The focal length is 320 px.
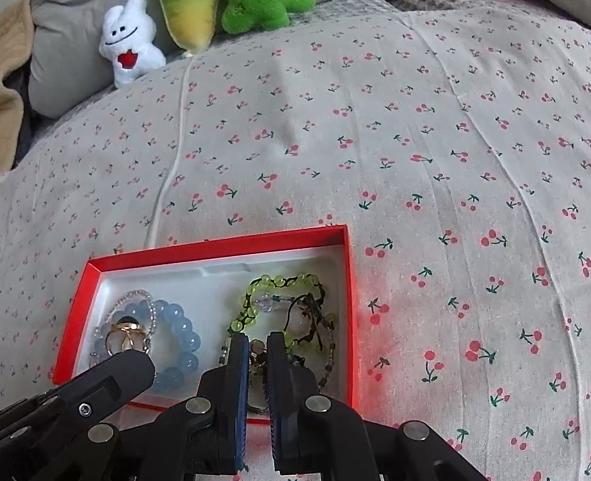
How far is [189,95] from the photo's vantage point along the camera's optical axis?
1.144 ft

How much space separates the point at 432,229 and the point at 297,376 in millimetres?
148

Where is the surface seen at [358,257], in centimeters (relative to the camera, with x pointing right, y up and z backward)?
(4.1, -1.1, -20.5)

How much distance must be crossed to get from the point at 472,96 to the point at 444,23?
0.499 ft

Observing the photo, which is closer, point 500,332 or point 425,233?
point 500,332

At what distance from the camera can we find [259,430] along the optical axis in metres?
0.153

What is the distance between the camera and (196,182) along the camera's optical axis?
0.901 ft

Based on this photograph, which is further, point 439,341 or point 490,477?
point 439,341

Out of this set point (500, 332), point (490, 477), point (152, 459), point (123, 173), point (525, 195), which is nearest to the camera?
point (152, 459)

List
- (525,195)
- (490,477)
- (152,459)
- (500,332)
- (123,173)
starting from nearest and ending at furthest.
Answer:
(152,459), (490,477), (500,332), (525,195), (123,173)

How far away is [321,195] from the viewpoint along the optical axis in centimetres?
23.0

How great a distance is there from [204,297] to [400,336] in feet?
0.378

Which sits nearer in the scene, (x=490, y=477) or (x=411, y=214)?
(x=490, y=477)

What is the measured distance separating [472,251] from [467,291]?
29 millimetres

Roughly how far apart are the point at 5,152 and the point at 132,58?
1.565 ft

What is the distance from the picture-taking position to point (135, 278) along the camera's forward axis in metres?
0.193

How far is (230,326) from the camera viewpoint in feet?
0.527

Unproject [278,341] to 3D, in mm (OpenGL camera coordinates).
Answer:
(-6, -37, -113)

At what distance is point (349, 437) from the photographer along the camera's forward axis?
0.210 ft

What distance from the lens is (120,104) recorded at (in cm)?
38.0

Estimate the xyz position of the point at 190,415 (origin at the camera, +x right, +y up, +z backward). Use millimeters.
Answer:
(-26, -45, -69)

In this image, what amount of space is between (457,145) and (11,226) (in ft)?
2.229

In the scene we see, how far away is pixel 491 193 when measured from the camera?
197 mm
